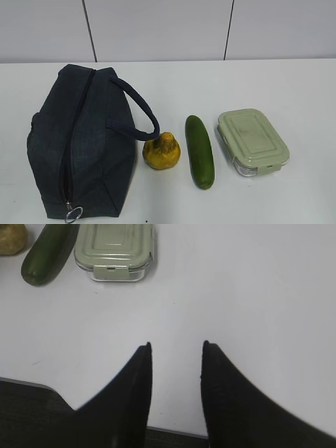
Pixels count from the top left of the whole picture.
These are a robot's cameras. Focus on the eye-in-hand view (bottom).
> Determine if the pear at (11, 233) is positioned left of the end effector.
Yes
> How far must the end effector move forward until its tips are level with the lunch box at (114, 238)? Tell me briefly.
Roughly 11.3 inches ahead of the tips.
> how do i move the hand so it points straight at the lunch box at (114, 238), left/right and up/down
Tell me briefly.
The offset is 3.2 inches left and 0.1 inches up.
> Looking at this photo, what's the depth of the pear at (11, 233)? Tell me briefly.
The depth is 15.5 inches.
